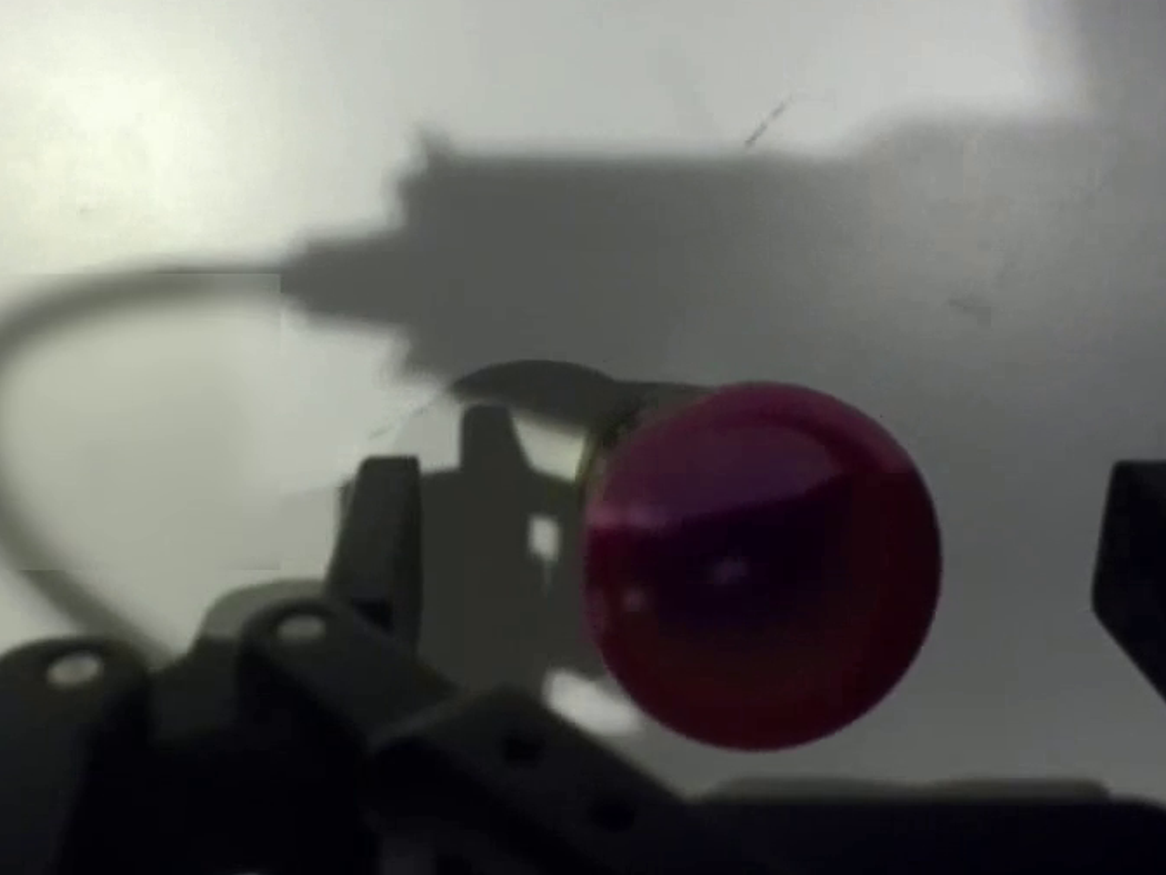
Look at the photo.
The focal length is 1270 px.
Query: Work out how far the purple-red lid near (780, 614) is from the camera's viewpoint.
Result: 7.2 inches.
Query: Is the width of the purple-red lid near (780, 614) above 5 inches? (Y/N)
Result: N.
